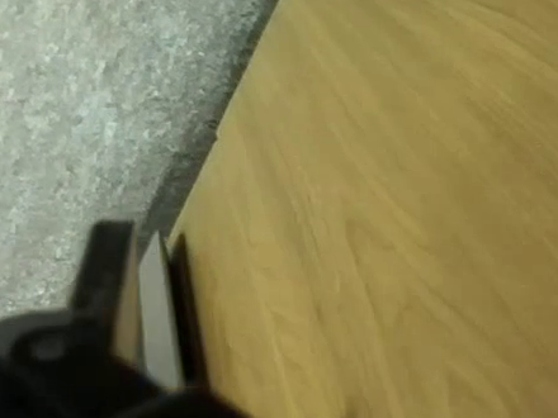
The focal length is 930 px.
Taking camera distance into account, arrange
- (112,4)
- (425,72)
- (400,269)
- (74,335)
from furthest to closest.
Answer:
(112,4) > (425,72) > (400,269) > (74,335)

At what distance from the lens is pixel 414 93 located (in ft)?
1.666

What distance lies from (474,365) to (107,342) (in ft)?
0.927

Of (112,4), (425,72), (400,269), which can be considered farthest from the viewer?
(112,4)

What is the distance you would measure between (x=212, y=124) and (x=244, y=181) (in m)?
0.241

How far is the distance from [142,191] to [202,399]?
2.906ft

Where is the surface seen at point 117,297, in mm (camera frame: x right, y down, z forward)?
(-23, 12, 130)

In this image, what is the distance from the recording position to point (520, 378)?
0.356m

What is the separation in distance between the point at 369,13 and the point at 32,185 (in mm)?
479

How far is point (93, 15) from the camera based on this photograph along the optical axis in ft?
2.876

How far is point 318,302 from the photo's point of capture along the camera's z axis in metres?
0.534

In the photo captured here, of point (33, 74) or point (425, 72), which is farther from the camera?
point (33, 74)

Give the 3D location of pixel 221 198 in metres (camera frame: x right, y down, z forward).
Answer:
(-0.048, -0.009, 0.765)

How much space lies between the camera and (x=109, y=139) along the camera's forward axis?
0.939 metres

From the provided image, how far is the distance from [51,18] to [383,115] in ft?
1.493

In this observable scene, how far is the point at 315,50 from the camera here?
671mm

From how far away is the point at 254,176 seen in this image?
0.703 metres

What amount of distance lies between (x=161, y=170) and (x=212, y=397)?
2.876 feet

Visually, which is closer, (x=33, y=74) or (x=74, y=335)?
(x=74, y=335)

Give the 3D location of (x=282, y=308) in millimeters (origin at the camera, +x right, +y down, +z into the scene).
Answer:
(1, 61, 581)

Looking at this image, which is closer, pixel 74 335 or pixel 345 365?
pixel 74 335

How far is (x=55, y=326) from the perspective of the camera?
118 millimetres

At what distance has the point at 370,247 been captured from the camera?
496mm
